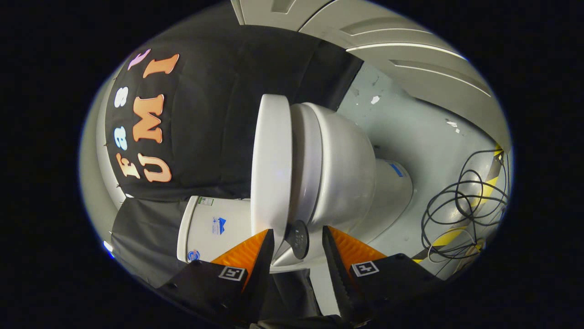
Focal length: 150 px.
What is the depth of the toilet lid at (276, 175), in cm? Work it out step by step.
Real span: about 3.8 cm
Endpoints: (252, 174), (291, 176)
Span in the image = sqrt((291 - 252)^2 + (176 - 174)^2) = 39 px
Depth = focal length * real span / span in the image = 150 * 3.8 / 39 = 14.6 cm
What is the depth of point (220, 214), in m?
0.511
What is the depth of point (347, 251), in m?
0.094
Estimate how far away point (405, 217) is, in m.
0.373
